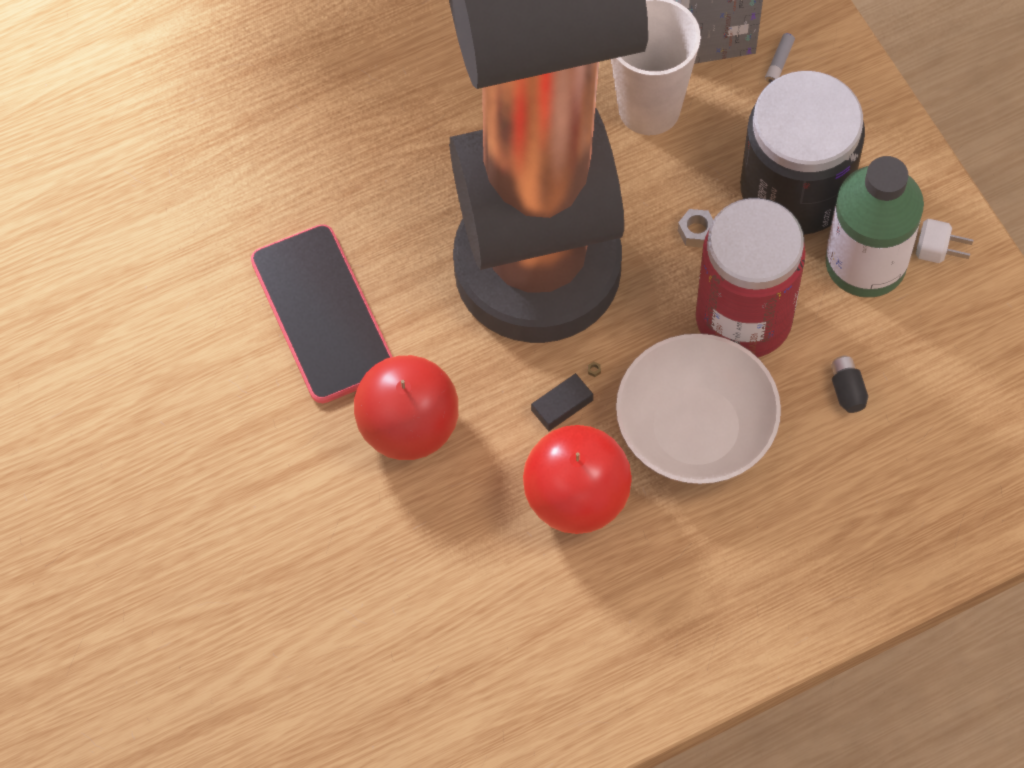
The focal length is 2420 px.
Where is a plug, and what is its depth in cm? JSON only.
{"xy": [849, 385], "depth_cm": 179.9}
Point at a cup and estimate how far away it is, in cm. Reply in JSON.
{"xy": [661, 90], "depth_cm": 184.4}
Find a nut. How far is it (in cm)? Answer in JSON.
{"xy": [692, 219], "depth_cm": 187.8}
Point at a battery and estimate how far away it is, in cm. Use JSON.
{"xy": [780, 57], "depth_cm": 193.5}
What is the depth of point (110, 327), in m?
1.856
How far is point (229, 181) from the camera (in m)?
1.908
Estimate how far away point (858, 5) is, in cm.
297.3
